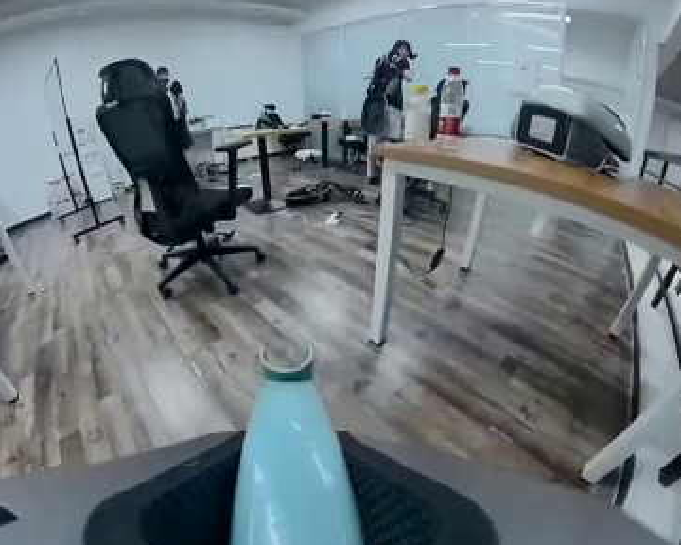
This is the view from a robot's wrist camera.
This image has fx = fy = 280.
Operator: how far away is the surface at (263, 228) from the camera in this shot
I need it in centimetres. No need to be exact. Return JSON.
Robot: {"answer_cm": 228}
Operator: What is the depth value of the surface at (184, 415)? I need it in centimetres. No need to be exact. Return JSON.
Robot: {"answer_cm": 83}
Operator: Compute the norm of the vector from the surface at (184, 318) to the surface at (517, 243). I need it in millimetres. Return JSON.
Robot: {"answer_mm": 2449}
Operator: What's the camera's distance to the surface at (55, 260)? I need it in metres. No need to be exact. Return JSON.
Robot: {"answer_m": 1.82}
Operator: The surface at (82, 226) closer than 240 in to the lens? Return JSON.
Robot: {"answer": true}
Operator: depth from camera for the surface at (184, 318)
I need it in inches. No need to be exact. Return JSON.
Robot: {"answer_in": 50}
